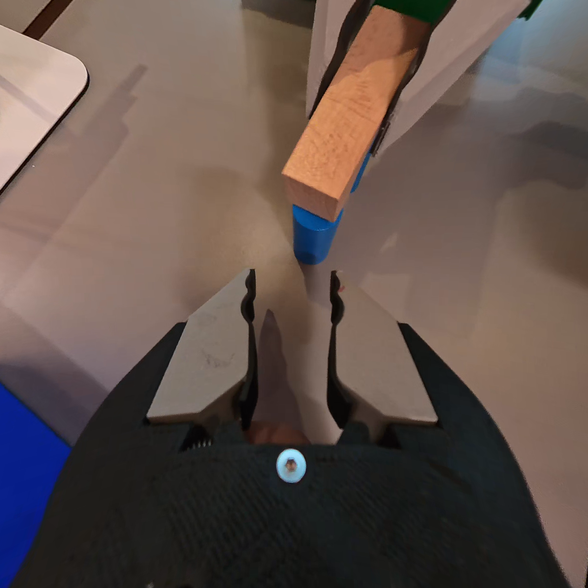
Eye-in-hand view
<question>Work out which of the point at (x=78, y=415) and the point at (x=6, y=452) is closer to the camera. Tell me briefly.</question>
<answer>The closer one is the point at (x=6, y=452).</answer>
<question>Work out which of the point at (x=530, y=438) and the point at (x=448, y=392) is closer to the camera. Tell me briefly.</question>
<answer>The closer one is the point at (x=448, y=392).</answer>
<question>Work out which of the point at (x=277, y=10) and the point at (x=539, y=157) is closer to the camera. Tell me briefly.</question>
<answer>The closer one is the point at (x=539, y=157).</answer>
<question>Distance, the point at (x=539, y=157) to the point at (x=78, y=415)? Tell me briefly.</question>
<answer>About 0.431 meters.</answer>
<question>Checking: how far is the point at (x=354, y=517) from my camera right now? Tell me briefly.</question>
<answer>I'd estimate 0.043 meters.</answer>
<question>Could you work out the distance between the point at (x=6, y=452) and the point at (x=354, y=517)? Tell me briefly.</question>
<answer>Roughly 0.198 meters.</answer>
